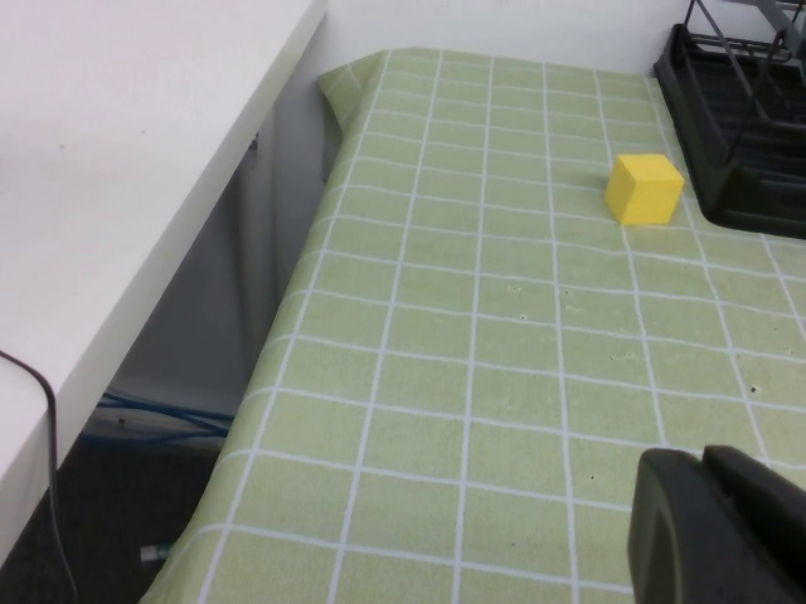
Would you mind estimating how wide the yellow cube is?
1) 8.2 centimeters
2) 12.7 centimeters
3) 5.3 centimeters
3
